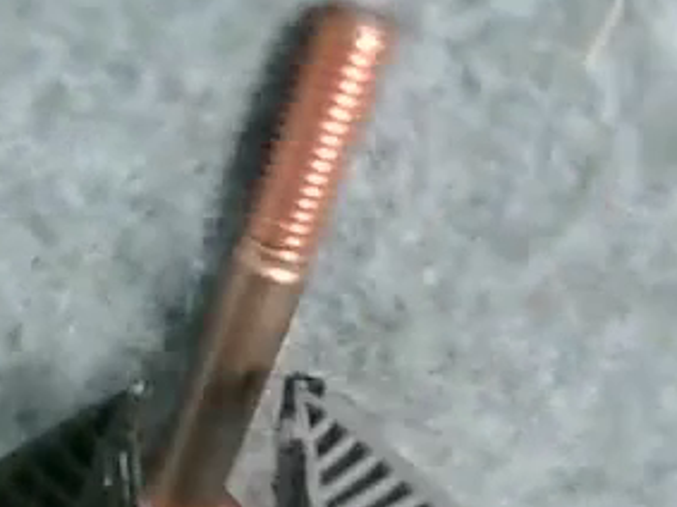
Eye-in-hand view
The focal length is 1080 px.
The distance from the camera to point column 570, row 479 is 15.2 centimeters.
A straight line from point column 391, row 168 to point column 570, row 479 would be 5.5 centimeters long.
Along the camera's viewing axis, point column 580, row 254 is 13.4 centimeters out.
The scene depth at point column 403, row 295 is 13.2 centimeters.
The distance between the lens and point column 163, row 400 is 13.4 centimeters.
Looking through the camera, point column 630, row 113 is about 12.5 centimeters away.
